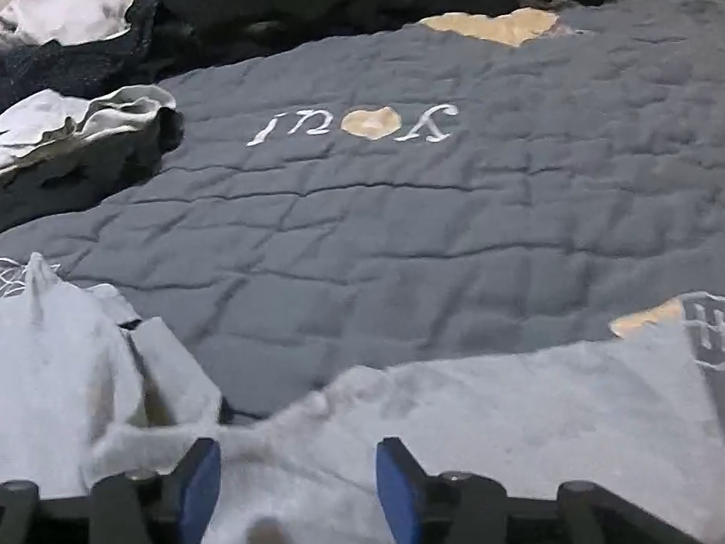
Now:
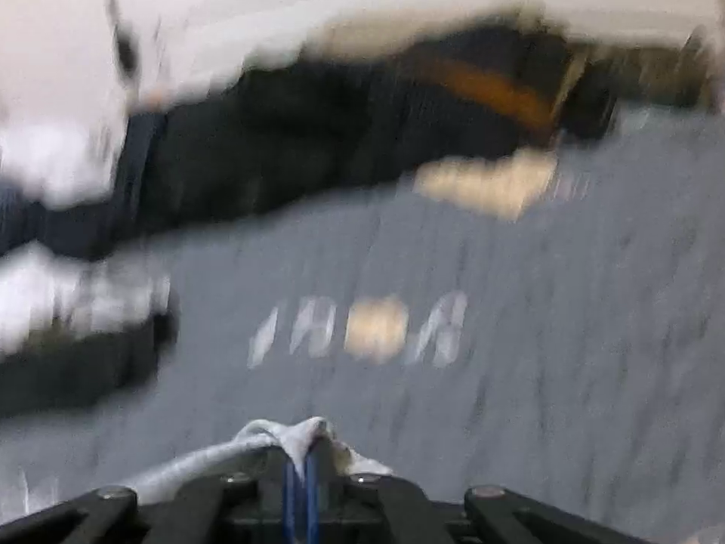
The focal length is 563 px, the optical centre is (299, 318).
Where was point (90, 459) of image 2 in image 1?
[91, 239]
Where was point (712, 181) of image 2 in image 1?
[711, 43]
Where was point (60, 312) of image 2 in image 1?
[72, 122]
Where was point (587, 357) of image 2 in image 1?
[572, 151]
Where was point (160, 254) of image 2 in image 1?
[169, 81]
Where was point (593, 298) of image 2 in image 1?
[580, 110]
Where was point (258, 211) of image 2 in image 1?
[264, 51]
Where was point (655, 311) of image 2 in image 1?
[641, 124]
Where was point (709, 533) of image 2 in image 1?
[691, 297]
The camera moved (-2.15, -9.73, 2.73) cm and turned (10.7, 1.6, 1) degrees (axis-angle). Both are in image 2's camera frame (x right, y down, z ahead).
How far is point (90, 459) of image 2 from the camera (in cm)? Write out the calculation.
Match in image 1: (91, 239)
Lens distortion: too large to triangulate
Estimated depth ≈ 44.5 cm
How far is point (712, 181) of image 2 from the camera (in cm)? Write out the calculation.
Match in image 1: (711, 43)
Lens distortion: too large to triangulate
Estimated depth ≈ 64.0 cm
